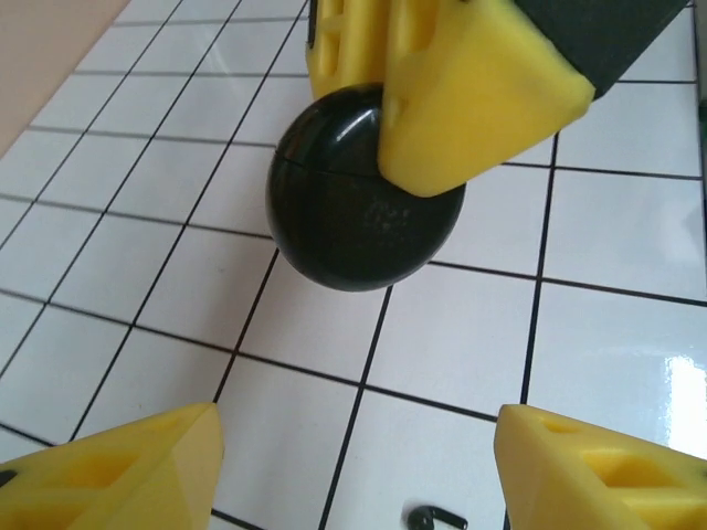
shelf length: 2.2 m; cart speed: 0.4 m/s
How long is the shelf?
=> 2.2 m
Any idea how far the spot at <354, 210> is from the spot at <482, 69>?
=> ~3.7 cm
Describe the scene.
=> A dark, glossy, rounded object is near the top of the view, next to yellow and black gripper-like parts, above a white tiled surface. Two more yellow fingers reach in from the lower corners. A small black item lies on the tiles near the bottom.
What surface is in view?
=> It is a surface of glossy white tiles with dark grout lines.
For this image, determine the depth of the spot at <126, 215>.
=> ~42.0 cm
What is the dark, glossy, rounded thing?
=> It looks like a smooth rounded case with a seam around it, though its exact identity isn't clear.
